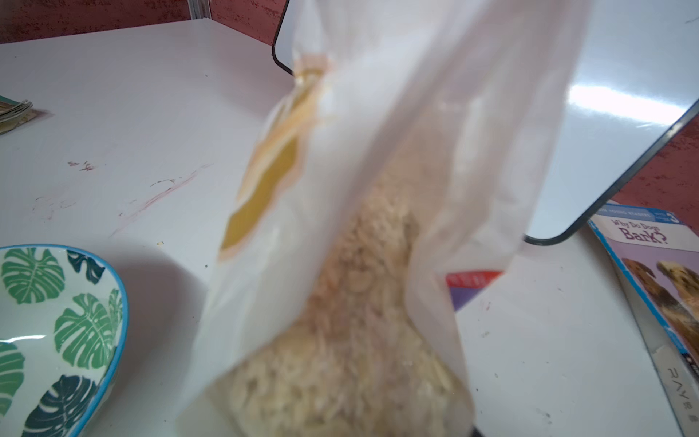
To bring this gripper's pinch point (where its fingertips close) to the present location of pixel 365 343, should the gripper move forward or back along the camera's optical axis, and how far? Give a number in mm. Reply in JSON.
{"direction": "back", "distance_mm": 39}

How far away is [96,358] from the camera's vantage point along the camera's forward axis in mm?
142

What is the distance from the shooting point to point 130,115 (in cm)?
30.4

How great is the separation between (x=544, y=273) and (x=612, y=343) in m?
0.073

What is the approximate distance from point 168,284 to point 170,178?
0.383ft

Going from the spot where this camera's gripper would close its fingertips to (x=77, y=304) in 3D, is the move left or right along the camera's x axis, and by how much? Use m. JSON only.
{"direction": "left", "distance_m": 0.163}

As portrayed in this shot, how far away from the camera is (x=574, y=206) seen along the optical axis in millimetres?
203

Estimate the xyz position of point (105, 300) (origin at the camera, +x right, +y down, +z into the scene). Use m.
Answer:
(-0.135, 0.046, 0.138)

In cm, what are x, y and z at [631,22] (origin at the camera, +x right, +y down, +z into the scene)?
(20.8, -12.9, 17.7)

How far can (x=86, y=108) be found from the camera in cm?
29.6

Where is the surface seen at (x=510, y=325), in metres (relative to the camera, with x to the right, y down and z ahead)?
(0.150, 0.094, 0.222)

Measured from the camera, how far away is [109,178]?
23.9cm

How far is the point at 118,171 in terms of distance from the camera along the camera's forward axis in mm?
247

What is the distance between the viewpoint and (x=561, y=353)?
214 millimetres

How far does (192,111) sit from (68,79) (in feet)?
0.546

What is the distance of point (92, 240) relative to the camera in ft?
0.651

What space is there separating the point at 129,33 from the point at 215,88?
0.239m

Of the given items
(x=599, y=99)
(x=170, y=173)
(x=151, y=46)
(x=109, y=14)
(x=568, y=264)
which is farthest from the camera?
(x=109, y=14)

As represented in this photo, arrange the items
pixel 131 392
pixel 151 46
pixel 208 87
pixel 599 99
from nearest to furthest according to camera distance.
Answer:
pixel 131 392 < pixel 599 99 < pixel 208 87 < pixel 151 46

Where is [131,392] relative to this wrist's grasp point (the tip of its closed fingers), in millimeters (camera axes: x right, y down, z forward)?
(-127, 48, 50)

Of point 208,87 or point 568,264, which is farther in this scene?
point 208,87

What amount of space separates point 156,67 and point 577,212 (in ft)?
1.866

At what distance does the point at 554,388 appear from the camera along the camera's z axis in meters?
0.194

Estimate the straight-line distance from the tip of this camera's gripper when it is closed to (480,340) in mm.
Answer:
167

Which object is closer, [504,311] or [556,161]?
[556,161]

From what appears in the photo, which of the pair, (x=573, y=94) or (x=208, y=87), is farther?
(x=208, y=87)

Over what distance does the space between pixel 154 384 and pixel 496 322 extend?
26.3 cm
